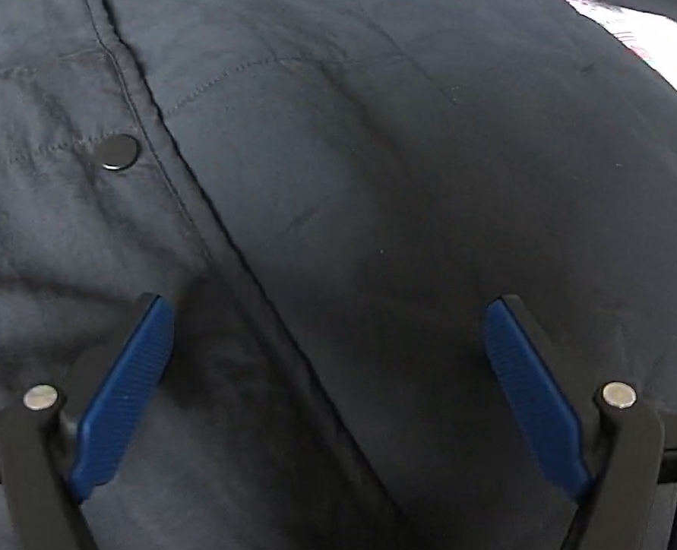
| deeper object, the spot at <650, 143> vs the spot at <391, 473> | The spot at <650, 143>. |
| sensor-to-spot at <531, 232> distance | 15.1 cm. |
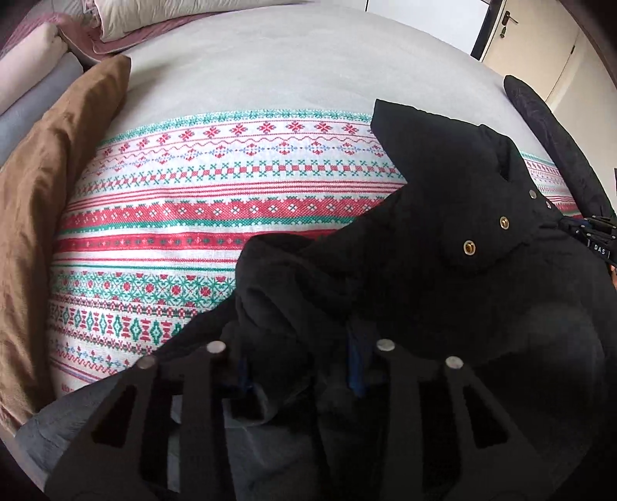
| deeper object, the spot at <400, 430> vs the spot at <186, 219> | The spot at <186, 219>. |
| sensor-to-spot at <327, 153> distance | 19.5 cm. |
